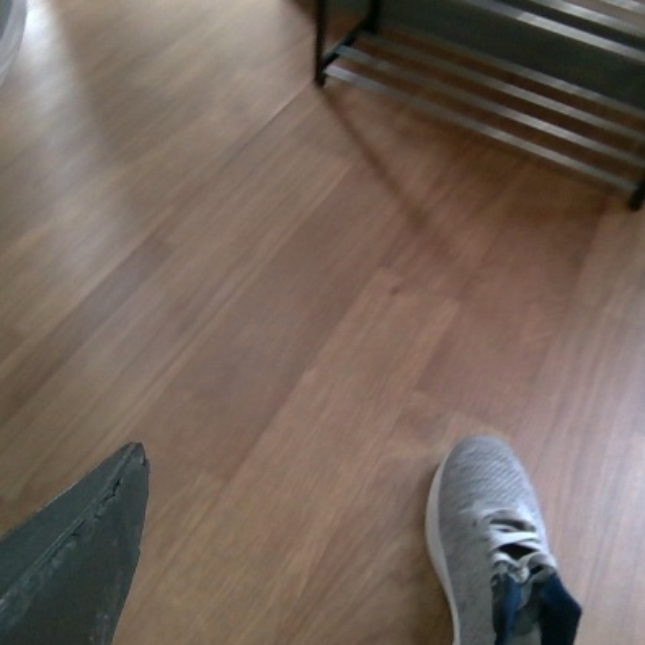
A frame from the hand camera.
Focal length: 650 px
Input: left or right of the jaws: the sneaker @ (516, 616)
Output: right
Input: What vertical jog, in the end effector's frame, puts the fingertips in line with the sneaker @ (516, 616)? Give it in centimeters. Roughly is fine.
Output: down: 30 cm
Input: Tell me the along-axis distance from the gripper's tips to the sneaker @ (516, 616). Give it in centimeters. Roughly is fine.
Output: 19 cm
